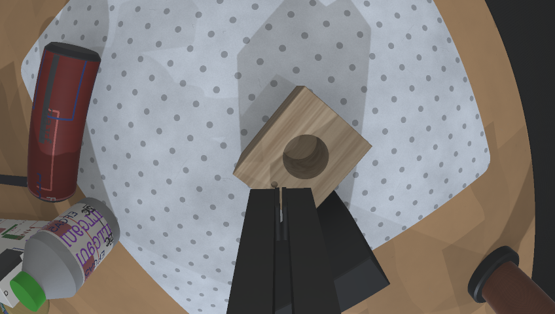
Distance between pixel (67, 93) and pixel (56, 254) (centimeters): 12 centimetres
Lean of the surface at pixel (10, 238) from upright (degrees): 0 deg
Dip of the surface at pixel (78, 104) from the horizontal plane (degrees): 79 deg
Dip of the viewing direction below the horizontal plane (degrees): 74 deg
